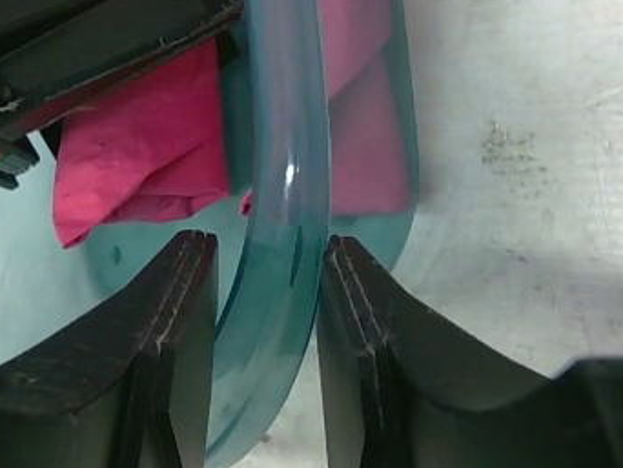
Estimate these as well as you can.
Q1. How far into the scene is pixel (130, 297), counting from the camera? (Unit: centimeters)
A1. 10.4 centimeters.

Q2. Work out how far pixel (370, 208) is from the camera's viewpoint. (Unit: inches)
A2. 7.5 inches.

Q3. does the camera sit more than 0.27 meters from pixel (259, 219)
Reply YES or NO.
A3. NO.

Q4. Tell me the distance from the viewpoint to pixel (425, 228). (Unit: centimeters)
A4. 21.1 centimeters.

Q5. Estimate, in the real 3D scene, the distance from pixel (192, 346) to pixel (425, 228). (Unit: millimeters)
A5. 121 millimeters.

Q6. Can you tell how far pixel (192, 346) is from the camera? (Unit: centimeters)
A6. 10.2 centimeters.

